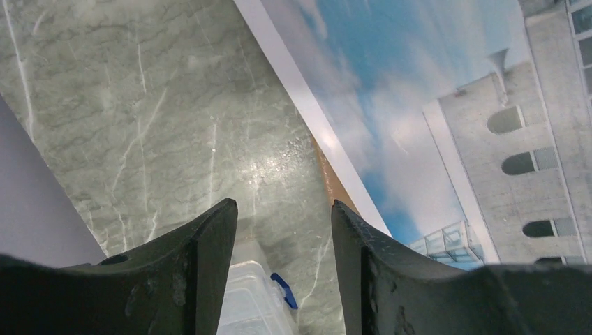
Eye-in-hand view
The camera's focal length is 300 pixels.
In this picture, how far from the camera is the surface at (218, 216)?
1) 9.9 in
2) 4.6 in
2) 4.6 in
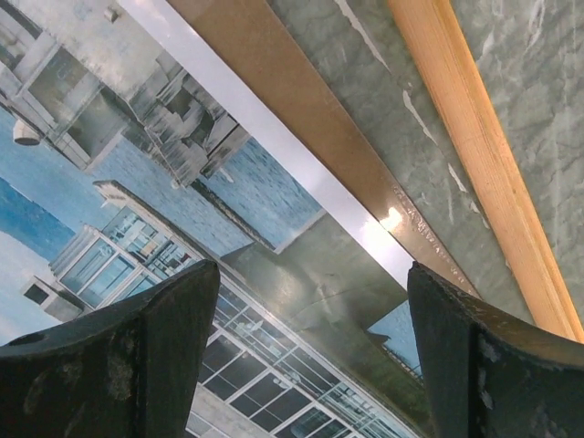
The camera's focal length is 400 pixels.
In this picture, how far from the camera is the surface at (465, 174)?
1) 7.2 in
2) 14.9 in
1) 7.2 in
